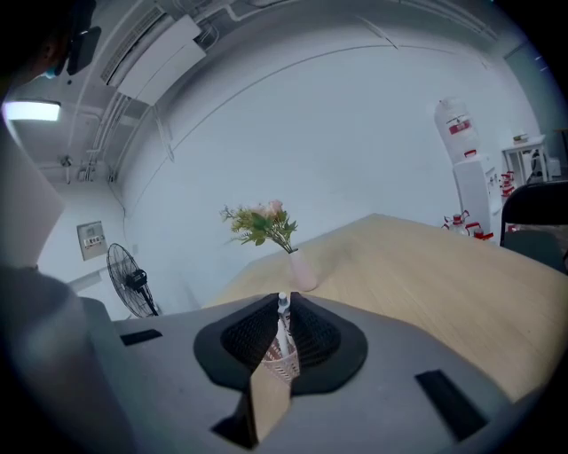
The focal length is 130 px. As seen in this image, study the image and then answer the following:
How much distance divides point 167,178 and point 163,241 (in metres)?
0.754

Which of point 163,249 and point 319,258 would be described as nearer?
point 319,258

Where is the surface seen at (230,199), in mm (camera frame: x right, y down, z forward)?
(-435, -224, 1017)

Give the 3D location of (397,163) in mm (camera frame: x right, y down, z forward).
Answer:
(791, -447, 727)

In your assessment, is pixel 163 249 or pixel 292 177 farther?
pixel 163 249

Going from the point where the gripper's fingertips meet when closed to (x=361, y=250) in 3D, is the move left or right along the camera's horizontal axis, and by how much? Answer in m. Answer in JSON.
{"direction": "right", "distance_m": 0.285}

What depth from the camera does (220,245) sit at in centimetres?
110.8

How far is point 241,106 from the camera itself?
34.55 inches

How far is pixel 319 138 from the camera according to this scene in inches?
32.16

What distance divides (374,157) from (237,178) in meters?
1.017

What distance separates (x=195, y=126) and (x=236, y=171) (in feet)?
2.456

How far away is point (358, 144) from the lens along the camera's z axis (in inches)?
30.19

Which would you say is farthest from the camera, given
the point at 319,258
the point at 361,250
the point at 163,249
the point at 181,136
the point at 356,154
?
the point at 163,249

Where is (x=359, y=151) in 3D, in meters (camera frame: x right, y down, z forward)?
(0.513, -0.518, 0.774)

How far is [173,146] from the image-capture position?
3.544 feet

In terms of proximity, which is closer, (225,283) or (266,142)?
(266,142)

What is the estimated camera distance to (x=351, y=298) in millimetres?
263

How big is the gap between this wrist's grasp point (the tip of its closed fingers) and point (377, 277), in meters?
0.298

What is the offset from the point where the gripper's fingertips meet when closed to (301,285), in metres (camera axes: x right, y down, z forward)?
(0.054, 0.116, 0.256)

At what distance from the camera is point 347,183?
82.8cm

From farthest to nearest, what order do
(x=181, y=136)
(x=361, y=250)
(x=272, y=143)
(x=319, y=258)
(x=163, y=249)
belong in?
(x=163, y=249) → (x=181, y=136) → (x=272, y=143) → (x=319, y=258) → (x=361, y=250)

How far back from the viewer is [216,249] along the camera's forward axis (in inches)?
44.39

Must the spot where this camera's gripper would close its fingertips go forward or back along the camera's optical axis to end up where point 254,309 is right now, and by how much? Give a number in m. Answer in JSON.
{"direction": "back", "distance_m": 0.026}

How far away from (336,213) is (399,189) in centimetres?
49.9

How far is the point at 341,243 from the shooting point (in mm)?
597

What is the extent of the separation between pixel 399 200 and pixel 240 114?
4.605ft

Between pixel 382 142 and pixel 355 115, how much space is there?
0.270 metres
